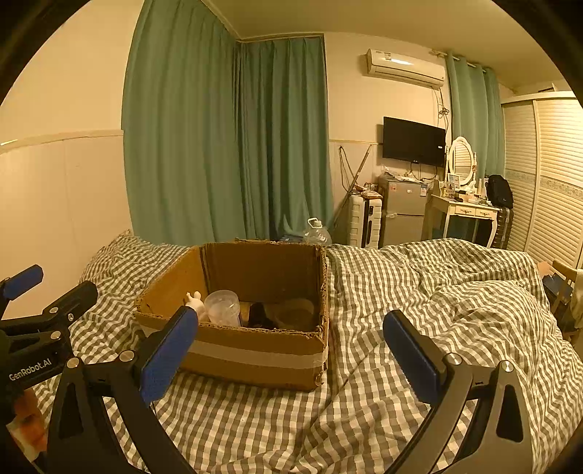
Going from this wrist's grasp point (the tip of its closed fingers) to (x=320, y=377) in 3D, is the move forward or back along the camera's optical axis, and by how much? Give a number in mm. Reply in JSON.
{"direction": "forward", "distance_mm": 140}

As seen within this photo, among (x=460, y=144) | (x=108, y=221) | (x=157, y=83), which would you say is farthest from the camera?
(x=460, y=144)

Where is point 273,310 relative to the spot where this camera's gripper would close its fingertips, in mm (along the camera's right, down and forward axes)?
(-40, 105, 344)

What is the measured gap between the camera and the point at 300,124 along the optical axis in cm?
208.7

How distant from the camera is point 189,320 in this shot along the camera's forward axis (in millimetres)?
97

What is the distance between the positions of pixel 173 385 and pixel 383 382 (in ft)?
1.11

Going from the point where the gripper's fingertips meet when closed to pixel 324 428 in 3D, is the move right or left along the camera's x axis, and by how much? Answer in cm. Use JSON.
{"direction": "right", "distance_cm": 4.0}

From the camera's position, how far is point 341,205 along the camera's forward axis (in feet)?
7.57

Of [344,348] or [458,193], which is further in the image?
[458,193]

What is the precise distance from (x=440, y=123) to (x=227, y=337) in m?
2.74

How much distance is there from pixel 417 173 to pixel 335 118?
103.1 centimetres

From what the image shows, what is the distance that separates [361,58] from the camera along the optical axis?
5.643 ft

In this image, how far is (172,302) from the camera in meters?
0.36

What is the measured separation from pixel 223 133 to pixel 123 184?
1252 mm

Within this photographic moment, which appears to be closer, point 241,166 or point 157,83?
point 157,83

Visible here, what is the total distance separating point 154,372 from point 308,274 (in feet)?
1.31

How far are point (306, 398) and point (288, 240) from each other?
72.43 inches

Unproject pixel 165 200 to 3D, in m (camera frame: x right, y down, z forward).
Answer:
(-0.736, -0.259, 1.146)

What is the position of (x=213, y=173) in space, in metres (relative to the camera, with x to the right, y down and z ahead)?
(-0.629, -0.574, 1.670)

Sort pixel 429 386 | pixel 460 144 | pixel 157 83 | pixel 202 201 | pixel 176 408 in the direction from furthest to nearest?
pixel 460 144
pixel 202 201
pixel 157 83
pixel 176 408
pixel 429 386

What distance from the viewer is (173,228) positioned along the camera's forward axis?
4.055 feet

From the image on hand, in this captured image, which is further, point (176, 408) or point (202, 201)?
point (202, 201)

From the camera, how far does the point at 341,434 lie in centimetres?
18.3

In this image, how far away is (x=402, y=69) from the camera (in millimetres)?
1544

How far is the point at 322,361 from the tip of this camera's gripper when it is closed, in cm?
17.6

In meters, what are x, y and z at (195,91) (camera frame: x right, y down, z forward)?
(-0.693, -1.110, 1.240)

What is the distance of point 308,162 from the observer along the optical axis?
7.099 ft
